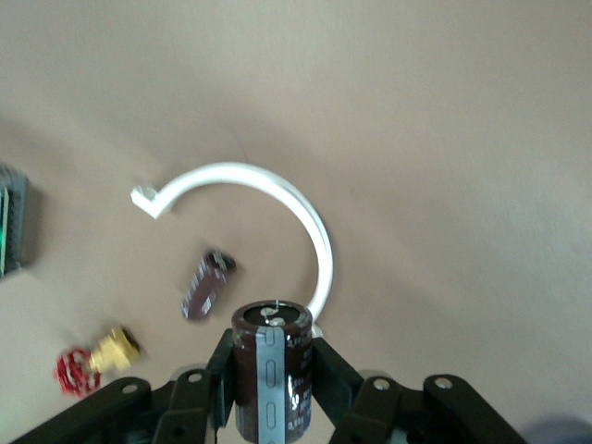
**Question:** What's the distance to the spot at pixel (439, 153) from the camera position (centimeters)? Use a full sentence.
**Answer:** The distance from the camera to the spot at pixel (439, 153) is 25.9cm.

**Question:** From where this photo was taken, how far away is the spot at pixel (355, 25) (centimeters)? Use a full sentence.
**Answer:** The camera sees the spot at pixel (355, 25) at a depth of 24.3cm.

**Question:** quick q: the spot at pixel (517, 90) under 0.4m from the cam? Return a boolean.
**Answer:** true

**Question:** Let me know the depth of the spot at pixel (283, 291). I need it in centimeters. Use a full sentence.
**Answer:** From where the picture was taken, the spot at pixel (283, 291) is about 31.9cm away.

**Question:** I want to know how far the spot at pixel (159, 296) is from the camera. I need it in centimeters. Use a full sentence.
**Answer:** The spot at pixel (159, 296) sits 34.6cm from the camera.

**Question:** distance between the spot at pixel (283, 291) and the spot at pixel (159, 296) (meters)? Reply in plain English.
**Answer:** Straight-line distance, the spot at pixel (283, 291) to the spot at pixel (159, 296): 0.125m.

